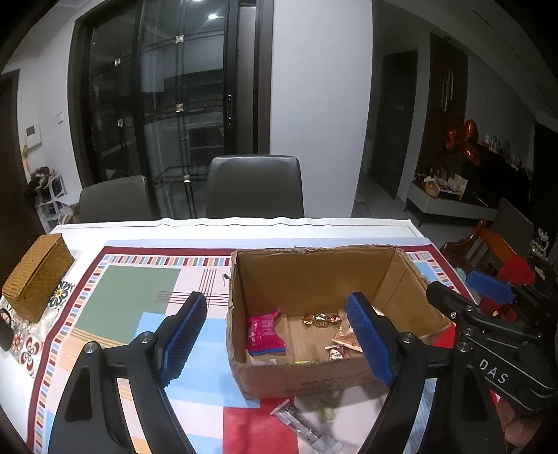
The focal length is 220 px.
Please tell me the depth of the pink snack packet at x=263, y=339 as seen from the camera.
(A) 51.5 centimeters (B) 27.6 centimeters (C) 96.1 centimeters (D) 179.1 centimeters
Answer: (B)
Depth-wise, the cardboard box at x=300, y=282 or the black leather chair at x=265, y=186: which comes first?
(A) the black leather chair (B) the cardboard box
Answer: (B)
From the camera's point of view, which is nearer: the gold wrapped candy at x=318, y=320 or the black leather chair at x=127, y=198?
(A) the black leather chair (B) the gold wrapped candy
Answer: (B)
